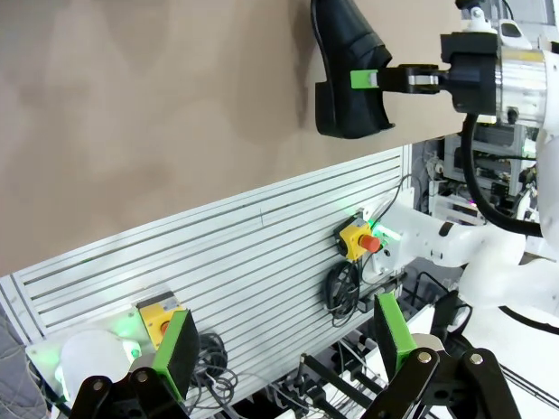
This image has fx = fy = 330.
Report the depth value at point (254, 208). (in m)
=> Estimated at 0.651 meters.
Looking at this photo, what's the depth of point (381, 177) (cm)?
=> About 86.1 centimeters.
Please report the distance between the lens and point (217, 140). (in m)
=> Depth: 0.417 meters.
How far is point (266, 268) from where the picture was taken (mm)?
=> Maybe 716 millimeters.
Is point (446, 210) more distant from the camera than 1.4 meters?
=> Yep
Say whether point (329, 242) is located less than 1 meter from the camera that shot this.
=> Yep
